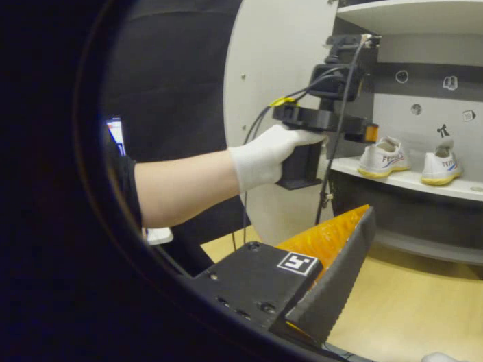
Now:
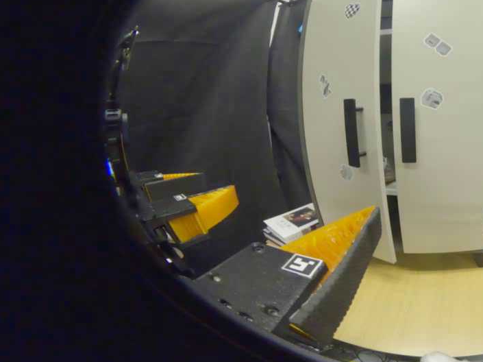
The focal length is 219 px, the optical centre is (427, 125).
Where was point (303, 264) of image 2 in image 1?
on the gripper
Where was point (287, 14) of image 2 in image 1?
out of view
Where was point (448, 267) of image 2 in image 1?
[448, 276]
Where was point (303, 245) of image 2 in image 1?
on the gripper
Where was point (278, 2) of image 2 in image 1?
out of view
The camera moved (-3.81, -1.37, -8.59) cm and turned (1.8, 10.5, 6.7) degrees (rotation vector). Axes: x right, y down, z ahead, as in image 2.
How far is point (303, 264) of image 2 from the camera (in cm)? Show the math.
Same point in image 1: it moves with the camera, so can't triangulate
Depth by eye ≈ 6.1 cm
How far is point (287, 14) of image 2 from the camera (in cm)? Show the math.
Same point in image 1: out of view, so can't triangulate
Depth by eye ≈ 97.9 cm
